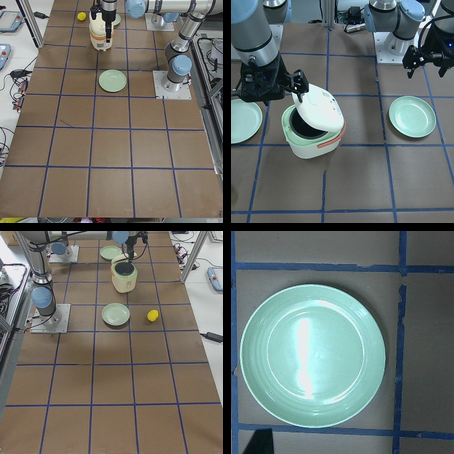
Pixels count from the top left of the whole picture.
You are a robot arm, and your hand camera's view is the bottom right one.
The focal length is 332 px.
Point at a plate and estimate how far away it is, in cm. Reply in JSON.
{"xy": [311, 354], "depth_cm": 48.2}
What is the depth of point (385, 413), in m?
0.491
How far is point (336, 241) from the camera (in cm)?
46.2
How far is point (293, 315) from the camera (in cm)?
47.5
